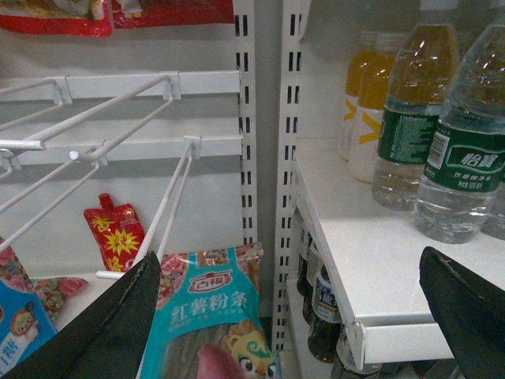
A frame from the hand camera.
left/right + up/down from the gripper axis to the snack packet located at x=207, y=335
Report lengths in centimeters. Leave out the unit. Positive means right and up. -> -8.2, -32.7
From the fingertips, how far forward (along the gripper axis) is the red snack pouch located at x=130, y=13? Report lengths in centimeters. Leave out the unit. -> 37.2
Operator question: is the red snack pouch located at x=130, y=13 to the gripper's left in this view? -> Yes
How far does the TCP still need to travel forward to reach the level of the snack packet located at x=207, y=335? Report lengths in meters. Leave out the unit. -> 0.210
